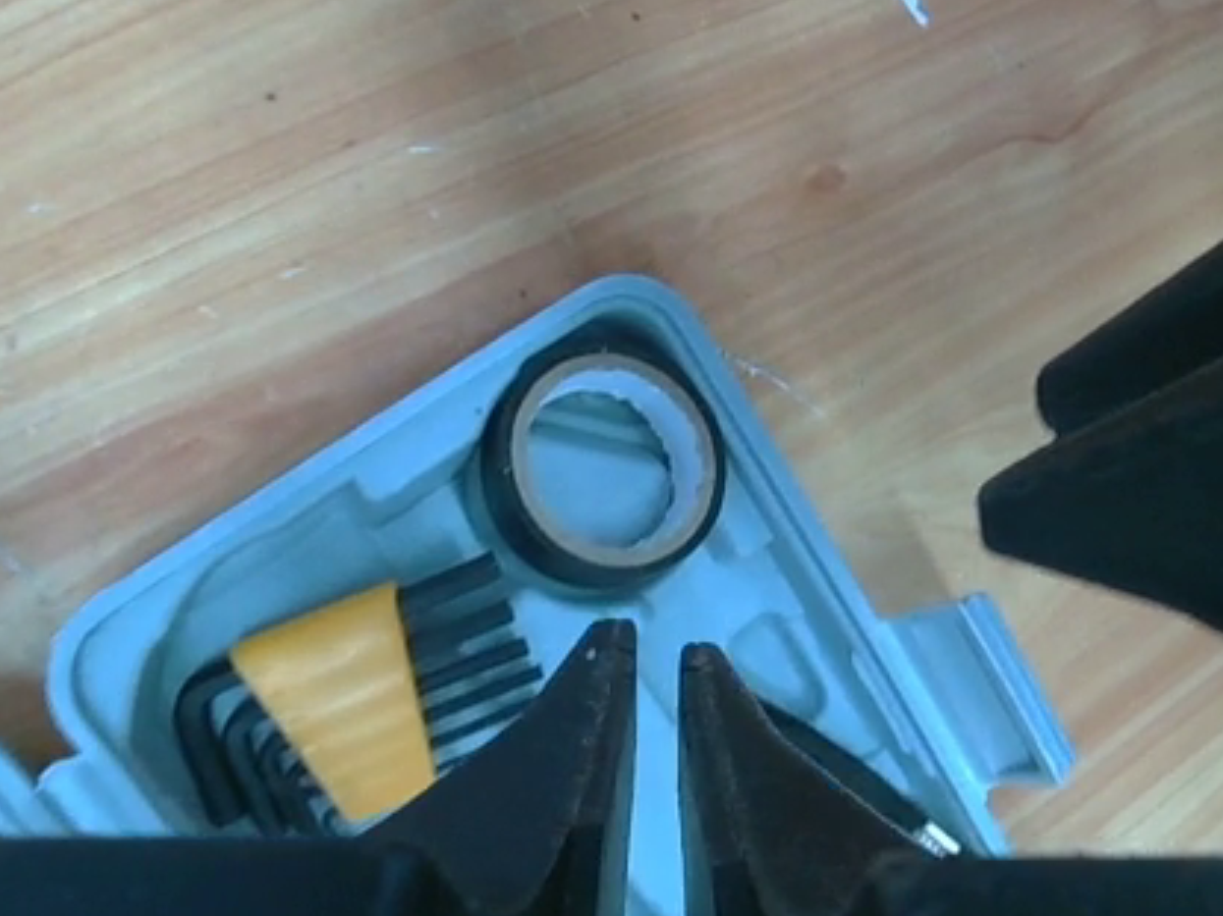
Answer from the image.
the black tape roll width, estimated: 44 mm
